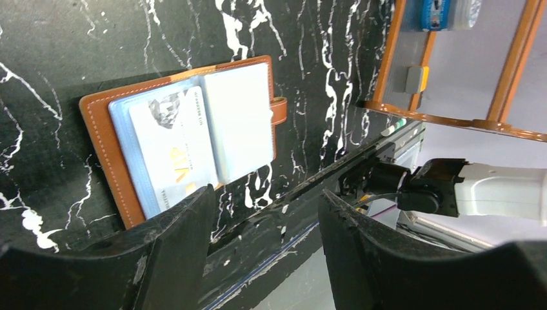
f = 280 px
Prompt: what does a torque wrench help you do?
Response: it helps you tighten a bolt or nut to a specific torque.

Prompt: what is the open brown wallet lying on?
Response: the open brown wallet is lying on a black surface with white marble-like veins.

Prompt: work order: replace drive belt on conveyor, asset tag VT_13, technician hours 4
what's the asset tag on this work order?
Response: the asset tag is VT_13.

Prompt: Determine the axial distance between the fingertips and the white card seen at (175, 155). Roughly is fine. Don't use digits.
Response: Two inches

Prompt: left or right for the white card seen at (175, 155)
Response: Left

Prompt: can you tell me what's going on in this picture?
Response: a gripper with two dark fingers is over a black marble-look surface where an open brown wallet or holder with cards or papers in it is lying, with a shelf and other equipment off to the right.

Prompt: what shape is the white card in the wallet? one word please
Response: rectangular

